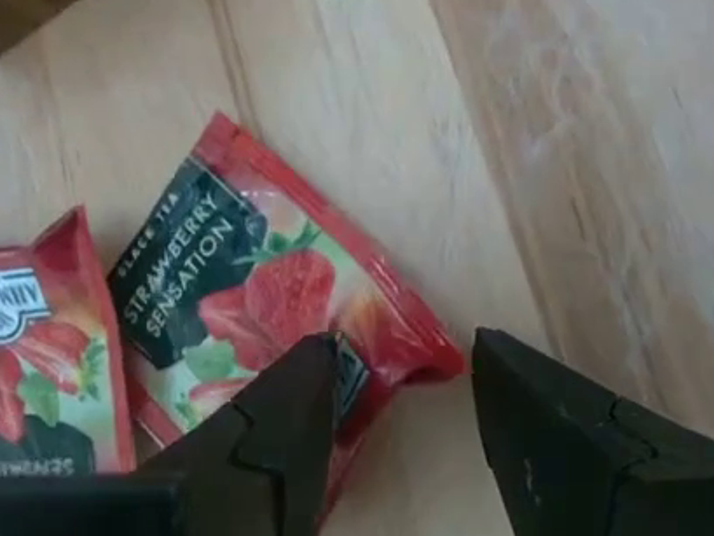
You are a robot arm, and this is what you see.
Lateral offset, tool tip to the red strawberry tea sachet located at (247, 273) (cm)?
3.0 cm left

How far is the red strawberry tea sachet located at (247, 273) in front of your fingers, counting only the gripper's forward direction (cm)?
Roughly 0.7 cm

